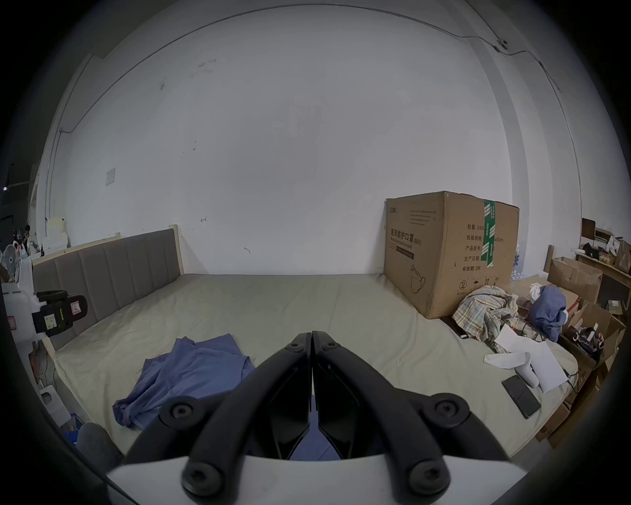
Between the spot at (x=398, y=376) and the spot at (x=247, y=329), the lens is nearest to the spot at (x=398, y=376).
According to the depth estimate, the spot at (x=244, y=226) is 116 centimetres from the camera.
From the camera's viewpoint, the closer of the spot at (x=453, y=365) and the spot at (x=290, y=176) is the spot at (x=453, y=365).
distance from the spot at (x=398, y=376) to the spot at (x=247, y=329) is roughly 51 centimetres
